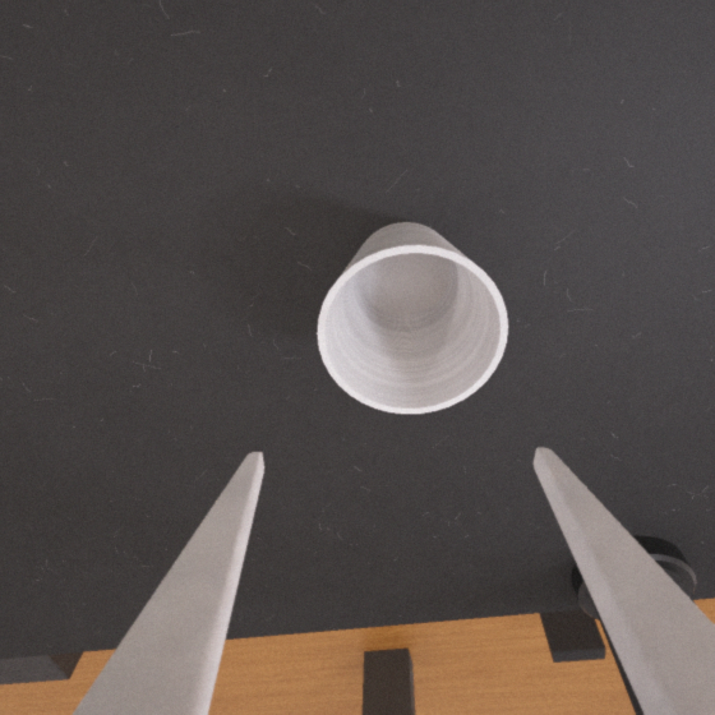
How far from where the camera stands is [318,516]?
0.395 metres

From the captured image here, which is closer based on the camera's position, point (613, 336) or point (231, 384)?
point (613, 336)

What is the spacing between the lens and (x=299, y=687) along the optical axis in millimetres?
2240

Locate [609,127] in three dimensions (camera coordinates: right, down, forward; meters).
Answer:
(0.126, -0.115, 0.247)

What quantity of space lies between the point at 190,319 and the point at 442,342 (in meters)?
0.158

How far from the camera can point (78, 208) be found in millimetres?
279

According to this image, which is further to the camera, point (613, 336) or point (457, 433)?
point (457, 433)

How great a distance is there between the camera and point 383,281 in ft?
0.947

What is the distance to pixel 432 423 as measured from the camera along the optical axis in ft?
1.127

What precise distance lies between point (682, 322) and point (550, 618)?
152.4 cm

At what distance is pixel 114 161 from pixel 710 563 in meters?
0.517

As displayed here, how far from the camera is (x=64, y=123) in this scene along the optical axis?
10.11 inches

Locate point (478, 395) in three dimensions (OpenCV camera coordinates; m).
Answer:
(0.080, 0.025, 0.330)

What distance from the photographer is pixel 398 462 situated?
1.191 ft

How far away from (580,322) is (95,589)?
1.540 ft

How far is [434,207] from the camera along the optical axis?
0.270 meters
